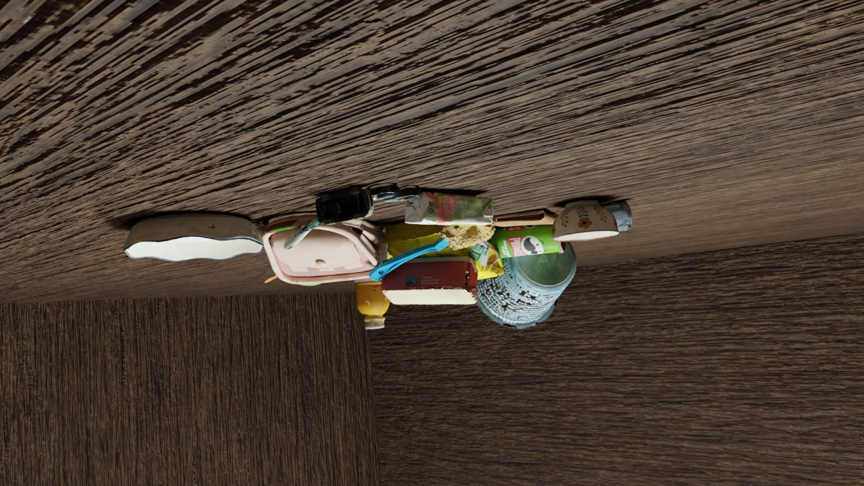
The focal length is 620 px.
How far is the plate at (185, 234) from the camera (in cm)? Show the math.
Endpoints: (126, 240), (262, 240)
Physical size ≈ 21.1 cm
Size in pixels = 262 - 126 = 136 px
Depth = focal length * physical size / size in pixels = 620 * 21.1 / 136 = 96.2 cm
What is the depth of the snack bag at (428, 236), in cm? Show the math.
Endpoints: (384, 237), (502, 262)
Physical size ≈ 23.1 cm
Size in pixels = sqrt((502 - 384)^2 + (262 - 237)^2) = 121 px
Depth = focal length * physical size / size in pixels = 620 * 23.1 / 121 = 118.4 cm
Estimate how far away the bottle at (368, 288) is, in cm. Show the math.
Endpoints: (379, 249), (384, 326)
Physical size ≈ 14.7 cm
Size in pixels = sqrt((384 - 379)^2 + (326 - 249)^2) = 77 px
Depth = focal length * physical size / size in pixels = 620 * 14.7 / 77 = 118.4 cm
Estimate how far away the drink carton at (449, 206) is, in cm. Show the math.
Endpoints: (405, 207), (493, 211)
Physical size ≈ 12.7 cm
Size in pixels = sqrt((493 - 405)^2 + (211 - 207)^2) = 88 px
Depth = focal length * physical size / size in pixels = 620 * 12.7 / 88 = 89.5 cm
